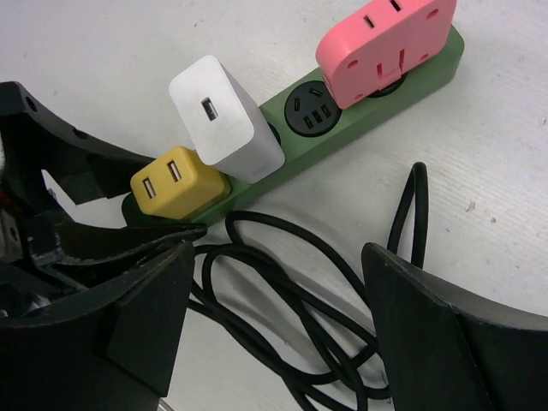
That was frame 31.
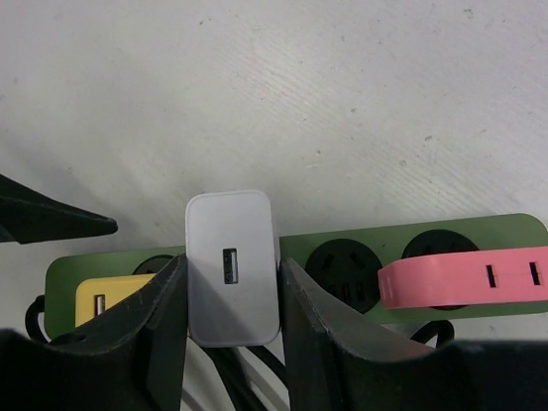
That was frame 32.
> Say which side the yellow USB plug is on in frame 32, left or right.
Left
